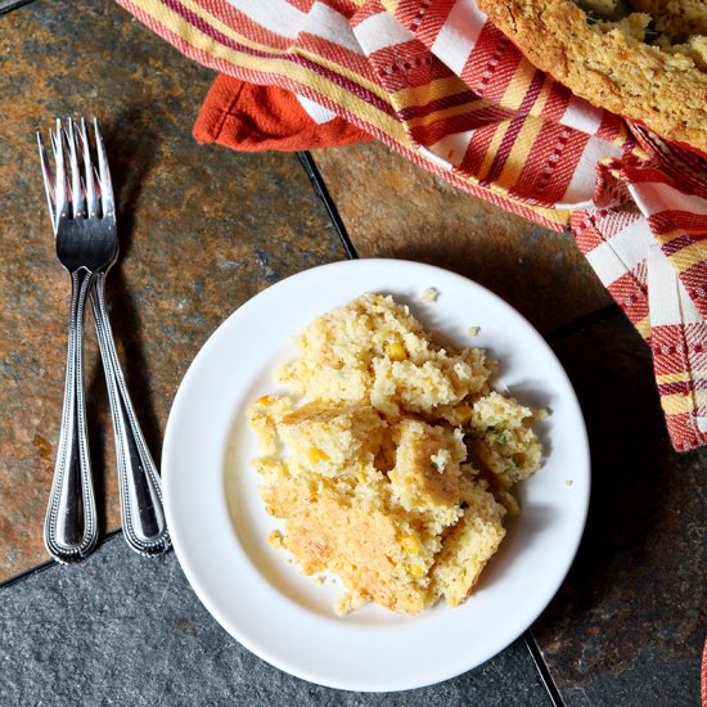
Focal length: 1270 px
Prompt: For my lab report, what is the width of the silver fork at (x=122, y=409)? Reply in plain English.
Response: The width of the silver fork at (x=122, y=409) is 2.2 cm.

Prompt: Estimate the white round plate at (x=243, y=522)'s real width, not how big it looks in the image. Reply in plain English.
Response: Side to side, the width of the white round plate at (x=243, y=522) is about 17.7 cm.

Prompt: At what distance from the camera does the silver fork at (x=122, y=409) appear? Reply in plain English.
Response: Looking through the camera, the silver fork at (x=122, y=409) is about 55.1 cm away.

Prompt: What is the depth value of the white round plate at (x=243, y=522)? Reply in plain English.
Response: The camera's distance to the white round plate at (x=243, y=522) comes out to 53.7 cm.

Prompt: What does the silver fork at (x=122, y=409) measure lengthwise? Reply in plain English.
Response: Measured along its longest side, the silver fork at (x=122, y=409) is about 18.9 cm.

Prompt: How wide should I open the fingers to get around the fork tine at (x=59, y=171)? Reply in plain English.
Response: To grasp the fork tine at (x=59, y=171), the gripper must open about 0.4 cm.

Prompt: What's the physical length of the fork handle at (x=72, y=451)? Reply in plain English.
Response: Along its longest axis, the fork handle at (x=72, y=451) measures 12.8 cm.

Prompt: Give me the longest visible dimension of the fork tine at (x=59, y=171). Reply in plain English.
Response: In real life, the fork tine at (x=59, y=171) is about 4.6 cm long.

